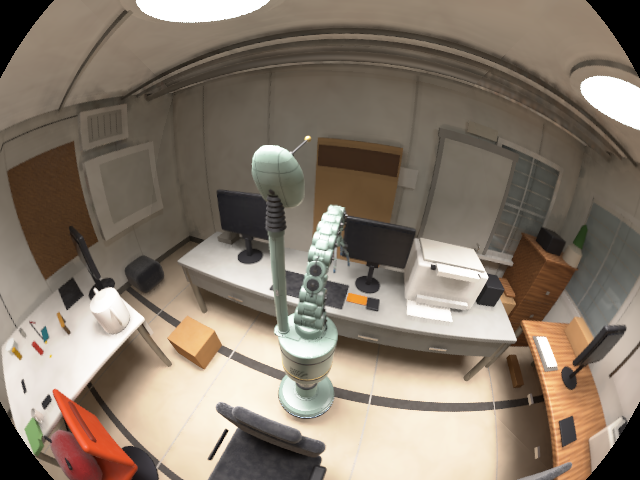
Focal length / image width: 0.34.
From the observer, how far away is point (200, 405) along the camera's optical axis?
130.1 cm

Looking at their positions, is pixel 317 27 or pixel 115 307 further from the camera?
pixel 115 307

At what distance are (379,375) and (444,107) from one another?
271.1 cm

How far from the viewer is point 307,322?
910mm

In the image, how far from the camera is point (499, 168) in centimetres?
161.6

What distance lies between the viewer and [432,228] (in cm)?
217.7

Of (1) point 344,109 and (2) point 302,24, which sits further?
(1) point 344,109

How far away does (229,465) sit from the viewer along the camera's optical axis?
640mm

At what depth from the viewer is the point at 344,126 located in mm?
2030

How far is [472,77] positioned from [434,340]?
2.100 metres

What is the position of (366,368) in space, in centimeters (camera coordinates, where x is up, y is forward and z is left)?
(-125.7, 182.3, -45.5)

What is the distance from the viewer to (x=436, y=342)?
1.403 m

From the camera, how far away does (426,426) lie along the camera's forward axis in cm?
122.5

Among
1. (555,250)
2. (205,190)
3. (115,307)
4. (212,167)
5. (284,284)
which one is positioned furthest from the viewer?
(205,190)

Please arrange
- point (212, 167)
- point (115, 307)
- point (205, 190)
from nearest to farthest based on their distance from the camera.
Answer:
point (115, 307)
point (212, 167)
point (205, 190)

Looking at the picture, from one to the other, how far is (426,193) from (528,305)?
1.881 metres

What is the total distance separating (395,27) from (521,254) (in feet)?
8.741

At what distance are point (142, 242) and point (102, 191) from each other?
3.699ft

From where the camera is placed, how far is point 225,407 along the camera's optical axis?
2.070 ft

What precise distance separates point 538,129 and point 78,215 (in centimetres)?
542.4

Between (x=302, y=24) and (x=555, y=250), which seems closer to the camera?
(x=302, y=24)

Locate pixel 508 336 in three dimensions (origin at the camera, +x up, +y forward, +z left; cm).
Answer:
(-81.5, 119.8, -159.2)

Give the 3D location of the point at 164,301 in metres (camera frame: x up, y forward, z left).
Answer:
(-0.821, 2.282, 2.075)
